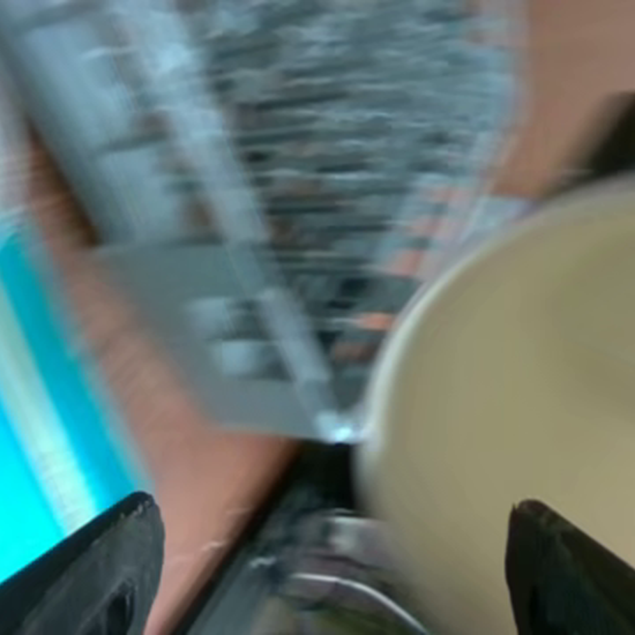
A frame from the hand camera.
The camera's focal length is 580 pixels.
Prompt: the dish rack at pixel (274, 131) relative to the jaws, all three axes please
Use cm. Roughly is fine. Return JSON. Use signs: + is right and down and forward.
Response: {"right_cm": -4, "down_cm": -1, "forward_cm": 34}

